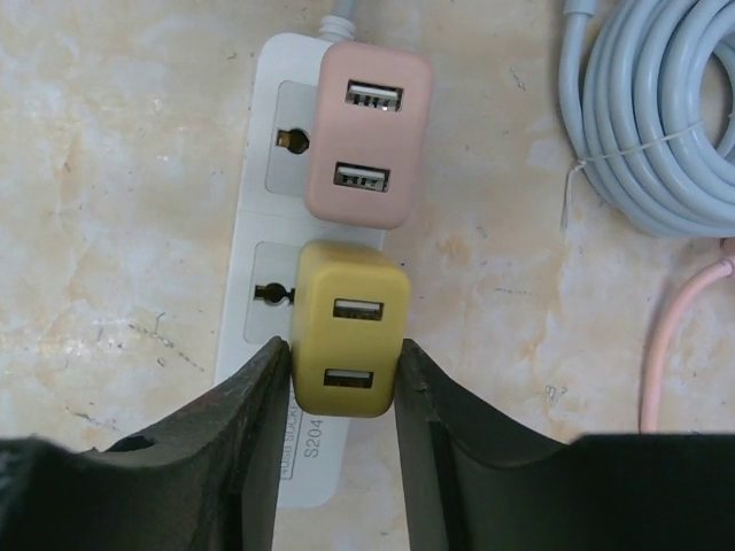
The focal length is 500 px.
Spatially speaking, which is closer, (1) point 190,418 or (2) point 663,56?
(1) point 190,418

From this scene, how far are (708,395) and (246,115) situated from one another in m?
0.26

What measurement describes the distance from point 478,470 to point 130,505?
0.04 metres

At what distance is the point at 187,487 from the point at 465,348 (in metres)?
0.18

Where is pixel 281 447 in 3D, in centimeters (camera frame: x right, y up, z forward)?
(-2.2, -4.4, 12.6)

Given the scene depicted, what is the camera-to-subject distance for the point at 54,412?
0.18m

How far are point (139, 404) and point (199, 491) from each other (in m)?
0.15

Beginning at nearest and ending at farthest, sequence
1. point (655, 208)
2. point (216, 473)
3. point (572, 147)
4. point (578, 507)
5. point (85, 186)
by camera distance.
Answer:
1. point (578, 507)
2. point (216, 473)
3. point (85, 186)
4. point (655, 208)
5. point (572, 147)

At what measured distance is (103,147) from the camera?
16.7 centimetres

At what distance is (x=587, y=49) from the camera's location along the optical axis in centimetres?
20.2

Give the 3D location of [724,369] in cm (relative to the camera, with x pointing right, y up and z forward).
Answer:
(18.5, -4.9, 25.8)

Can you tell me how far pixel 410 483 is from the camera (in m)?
0.11

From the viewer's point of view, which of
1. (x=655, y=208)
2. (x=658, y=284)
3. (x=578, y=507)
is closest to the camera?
(x=578, y=507)

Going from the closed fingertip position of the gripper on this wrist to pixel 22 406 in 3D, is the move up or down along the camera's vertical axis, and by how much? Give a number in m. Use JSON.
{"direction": "down", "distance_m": 0.026}

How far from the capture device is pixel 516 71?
19.8 cm

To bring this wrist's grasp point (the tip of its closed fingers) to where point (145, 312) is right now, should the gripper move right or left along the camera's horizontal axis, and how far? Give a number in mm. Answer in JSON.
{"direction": "left", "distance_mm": 75}

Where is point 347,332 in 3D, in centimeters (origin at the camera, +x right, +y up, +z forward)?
(-0.5, -1.4, 12.3)

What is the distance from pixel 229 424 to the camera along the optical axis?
0.08 meters

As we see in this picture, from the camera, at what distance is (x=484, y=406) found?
3.65 inches

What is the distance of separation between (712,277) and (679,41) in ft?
0.34

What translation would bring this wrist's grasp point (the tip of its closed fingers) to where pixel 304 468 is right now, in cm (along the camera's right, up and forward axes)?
(-1.8, -5.6, 4.8)

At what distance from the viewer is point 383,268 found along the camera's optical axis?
12.2 cm

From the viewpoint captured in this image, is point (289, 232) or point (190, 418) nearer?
point (190, 418)

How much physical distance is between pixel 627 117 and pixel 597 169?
2.5 cm

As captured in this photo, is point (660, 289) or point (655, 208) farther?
point (660, 289)

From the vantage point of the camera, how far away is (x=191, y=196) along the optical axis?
0.582ft

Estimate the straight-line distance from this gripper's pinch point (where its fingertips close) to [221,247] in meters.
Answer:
0.07
